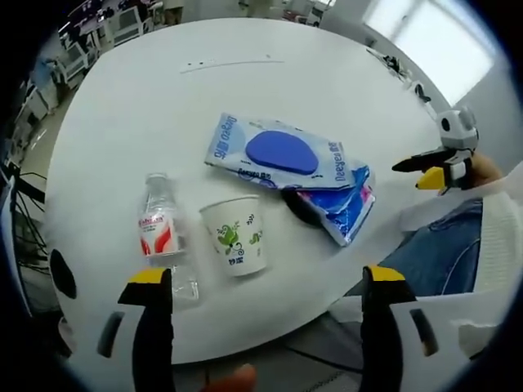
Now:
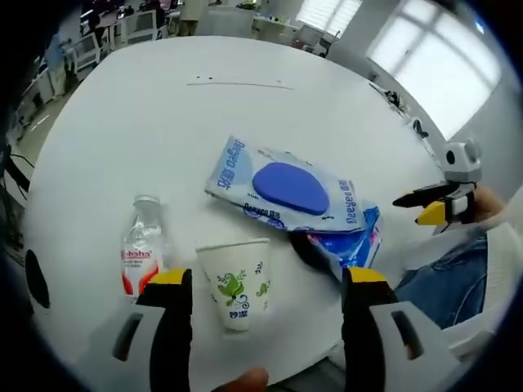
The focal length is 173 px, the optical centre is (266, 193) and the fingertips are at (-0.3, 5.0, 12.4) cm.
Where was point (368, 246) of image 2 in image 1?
[361, 203]
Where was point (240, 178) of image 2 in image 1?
[234, 148]
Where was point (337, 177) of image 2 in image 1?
[327, 140]
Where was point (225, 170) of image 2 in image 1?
[220, 142]
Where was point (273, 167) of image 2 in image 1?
[264, 135]
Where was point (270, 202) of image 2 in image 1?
[261, 165]
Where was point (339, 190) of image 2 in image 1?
[328, 151]
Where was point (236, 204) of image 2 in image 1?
[231, 170]
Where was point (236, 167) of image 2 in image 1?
[230, 139]
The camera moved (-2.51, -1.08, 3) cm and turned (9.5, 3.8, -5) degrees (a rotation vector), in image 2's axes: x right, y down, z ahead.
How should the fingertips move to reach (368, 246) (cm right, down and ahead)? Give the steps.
Same point in image 1: (361, 203)
Lens distortion: too large to triangulate
Estimated depth ≈ 22.9 cm
Right of the camera ≈ 16.1 cm
Down from the camera ≈ 8.3 cm
Offset = (right, down, depth) - fingertips = (16.1, 8.3, 22.9) - (-0.3, 5.0, 12.4) = (16.4, 3.3, 10.5) cm
Would the fingertips close on that exact spot? no
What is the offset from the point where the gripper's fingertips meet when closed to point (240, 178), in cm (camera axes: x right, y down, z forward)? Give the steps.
Same point in image 1: (234, 148)
Lens distortion: too large to triangulate
Estimated depth ≈ 20.7 cm
Right of the camera = (x - centre x) * depth / focal length = (240 - 266) * 20.7 / 173 = -3.1 cm
Down from the camera = (y - centre y) * depth / focal length = (178 - 193) * 20.7 / 173 = -1.8 cm
Offset = (right, down, depth) - fingertips = (-3.1, -1.8, 20.7) - (-0.3, 5.0, 12.4) = (-2.8, -6.8, 8.3) cm
Would the fingertips close on that exact spot? no
